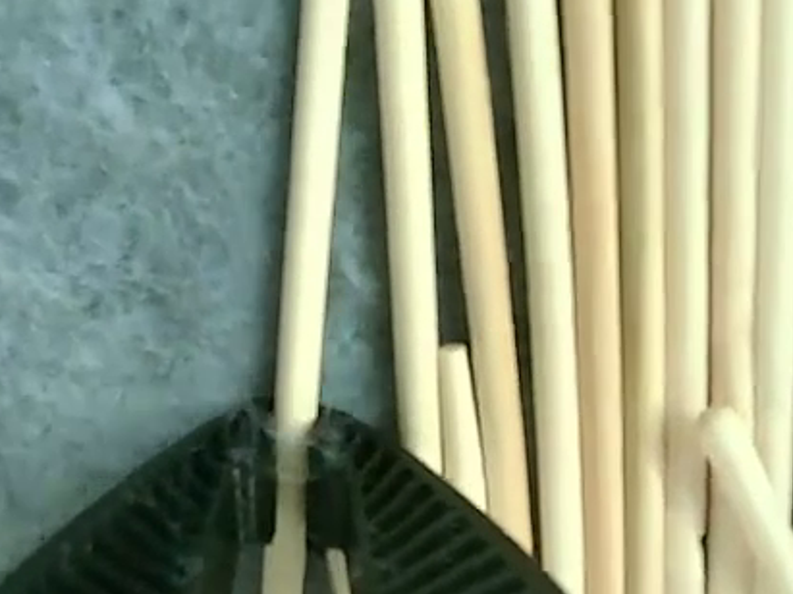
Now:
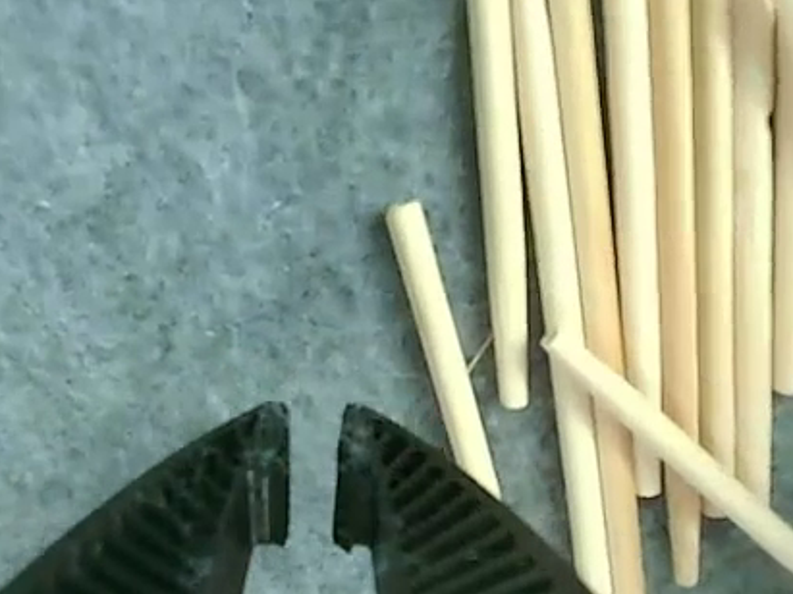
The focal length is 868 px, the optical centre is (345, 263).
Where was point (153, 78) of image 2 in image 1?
[60, 463]
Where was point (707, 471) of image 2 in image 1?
out of view
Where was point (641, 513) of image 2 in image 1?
out of view
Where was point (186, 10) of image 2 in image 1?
[98, 400]
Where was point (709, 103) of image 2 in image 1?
[631, 516]
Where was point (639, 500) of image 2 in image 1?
out of view
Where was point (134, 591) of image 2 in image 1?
on the gripper
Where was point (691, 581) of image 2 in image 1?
out of view
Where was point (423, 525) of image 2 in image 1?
on the gripper
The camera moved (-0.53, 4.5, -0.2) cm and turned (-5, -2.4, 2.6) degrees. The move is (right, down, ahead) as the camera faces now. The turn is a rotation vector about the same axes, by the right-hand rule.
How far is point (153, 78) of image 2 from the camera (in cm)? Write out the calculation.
In image 1: (60, 463)
Lens distortion: small
With the camera's turn undone = (60, 463) rotated by (5, 2.4, -2.6) degrees = (111, 394)
Disparity in y = 394 − 78 = 316 px
Pixels from centre = 394 − 263 = 131 px
Depth = (focal length × move down − pixels from centre × move ahead) ÷ disparity = (868 × 4.5 − 131 × (-0.2)) ÷ 316 = (3906 − (-26.2)) ÷ 316 = 3932.2 ÷ 316 = 12.4 cm
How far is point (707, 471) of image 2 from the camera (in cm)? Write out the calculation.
In image 1: out of view, so can't triangulate
Estimated depth ≈ 13.8 cm
